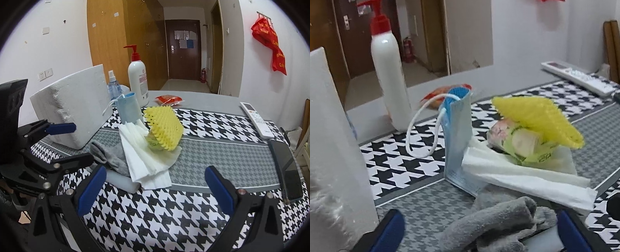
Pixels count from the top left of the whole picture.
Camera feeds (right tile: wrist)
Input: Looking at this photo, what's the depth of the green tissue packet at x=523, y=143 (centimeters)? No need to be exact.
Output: 21
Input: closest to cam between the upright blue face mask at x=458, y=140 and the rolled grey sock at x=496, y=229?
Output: rolled grey sock
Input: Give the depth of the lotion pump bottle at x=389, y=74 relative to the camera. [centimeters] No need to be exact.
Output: 26
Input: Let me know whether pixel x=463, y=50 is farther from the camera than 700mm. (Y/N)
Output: Y
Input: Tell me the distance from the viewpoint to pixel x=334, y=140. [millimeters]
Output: 139
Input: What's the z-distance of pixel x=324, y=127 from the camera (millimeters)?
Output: 126
